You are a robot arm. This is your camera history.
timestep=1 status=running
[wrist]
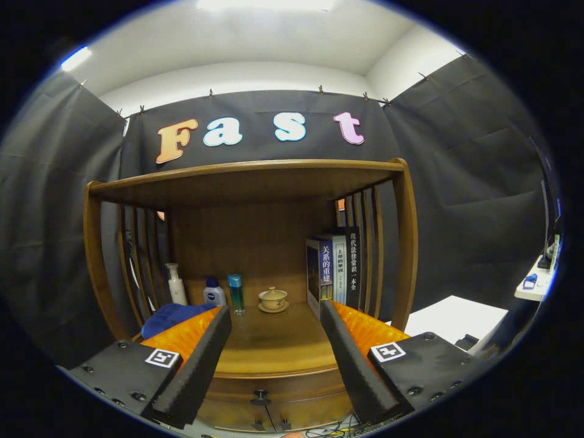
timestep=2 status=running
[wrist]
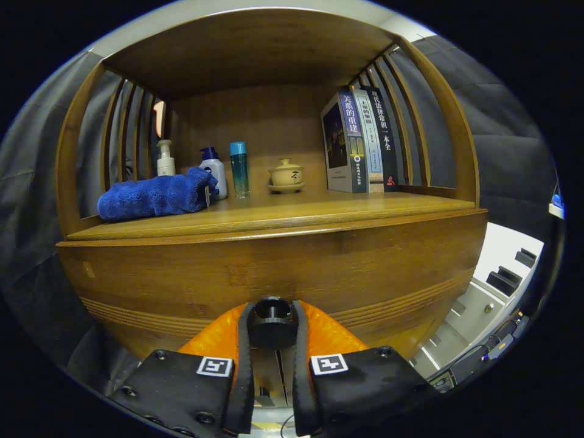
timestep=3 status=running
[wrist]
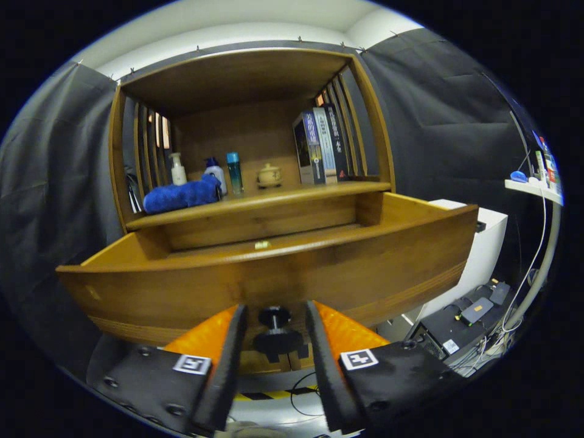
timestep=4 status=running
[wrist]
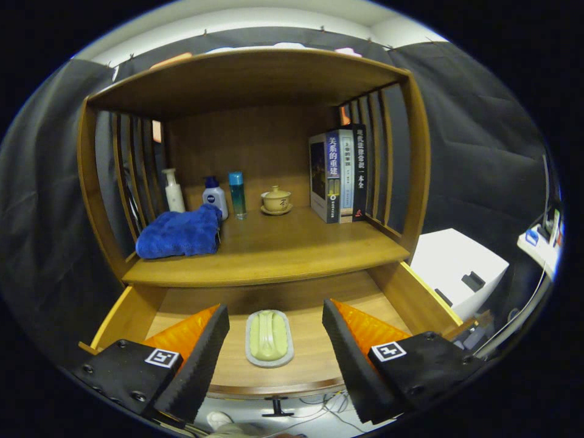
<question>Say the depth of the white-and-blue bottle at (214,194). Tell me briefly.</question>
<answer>About 50.4 cm.</answer>
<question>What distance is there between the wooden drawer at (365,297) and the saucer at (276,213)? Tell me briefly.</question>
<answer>Just about 33.8 cm.</answer>
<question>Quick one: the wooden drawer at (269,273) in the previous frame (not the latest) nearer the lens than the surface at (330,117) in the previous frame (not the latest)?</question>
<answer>Yes</answer>
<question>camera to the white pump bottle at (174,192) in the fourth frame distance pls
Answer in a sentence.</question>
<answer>The camera is 47.5 cm from the white pump bottle at (174,192) in the fourth frame.</answer>
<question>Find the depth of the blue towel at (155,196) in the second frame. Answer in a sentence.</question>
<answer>I'd say 20.8 cm.</answer>
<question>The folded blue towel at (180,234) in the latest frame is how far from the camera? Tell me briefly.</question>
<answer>Depth: 32.5 cm.</answer>
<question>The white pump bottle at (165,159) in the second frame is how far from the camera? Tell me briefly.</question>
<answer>38.5 cm.</answer>
